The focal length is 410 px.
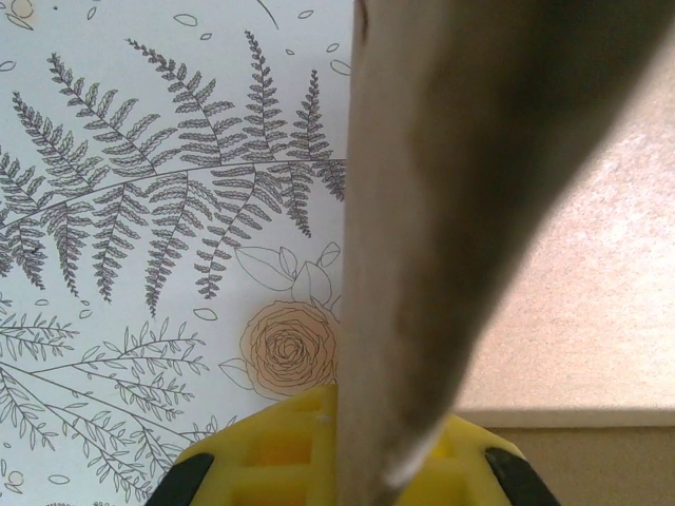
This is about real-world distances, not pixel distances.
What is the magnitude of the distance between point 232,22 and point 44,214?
0.330 ft

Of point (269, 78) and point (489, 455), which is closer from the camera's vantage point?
point (489, 455)

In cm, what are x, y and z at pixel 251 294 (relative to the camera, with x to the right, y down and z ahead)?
(-3.4, 1.6, 15.8)

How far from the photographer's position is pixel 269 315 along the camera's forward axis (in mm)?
159

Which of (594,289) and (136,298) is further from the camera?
(136,298)

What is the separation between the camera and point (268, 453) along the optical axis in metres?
0.072

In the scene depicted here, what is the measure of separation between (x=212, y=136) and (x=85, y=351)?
9.7cm

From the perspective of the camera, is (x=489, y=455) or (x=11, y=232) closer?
(x=489, y=455)

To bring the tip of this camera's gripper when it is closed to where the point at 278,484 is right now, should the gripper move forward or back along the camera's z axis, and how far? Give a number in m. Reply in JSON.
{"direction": "back", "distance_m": 0.035}

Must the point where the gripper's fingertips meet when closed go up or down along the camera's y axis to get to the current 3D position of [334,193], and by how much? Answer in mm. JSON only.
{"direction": "up", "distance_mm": 57}

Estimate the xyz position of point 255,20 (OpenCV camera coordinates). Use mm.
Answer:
(-31, -86, 150)

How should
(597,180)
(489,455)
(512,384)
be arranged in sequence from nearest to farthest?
(489,455) < (597,180) < (512,384)

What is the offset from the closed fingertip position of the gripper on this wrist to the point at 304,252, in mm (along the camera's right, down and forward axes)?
(-16, -35, 64)

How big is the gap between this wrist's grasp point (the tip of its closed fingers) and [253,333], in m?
0.075

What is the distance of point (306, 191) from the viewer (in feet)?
0.510

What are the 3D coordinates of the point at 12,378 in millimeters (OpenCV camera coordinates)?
(-128, 49, 159)

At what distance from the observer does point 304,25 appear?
150 millimetres

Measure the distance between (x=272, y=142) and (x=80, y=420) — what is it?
0.434 ft

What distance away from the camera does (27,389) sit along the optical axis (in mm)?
159

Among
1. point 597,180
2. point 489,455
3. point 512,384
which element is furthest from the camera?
point 512,384

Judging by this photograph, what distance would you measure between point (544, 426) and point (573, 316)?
4.5 cm

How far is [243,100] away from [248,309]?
0.258ft

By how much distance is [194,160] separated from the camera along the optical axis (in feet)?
0.504

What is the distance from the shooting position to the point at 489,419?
0.494 ft

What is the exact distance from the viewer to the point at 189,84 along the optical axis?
151 mm

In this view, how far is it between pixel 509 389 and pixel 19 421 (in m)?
0.188

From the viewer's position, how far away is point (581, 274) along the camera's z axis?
0.131 metres
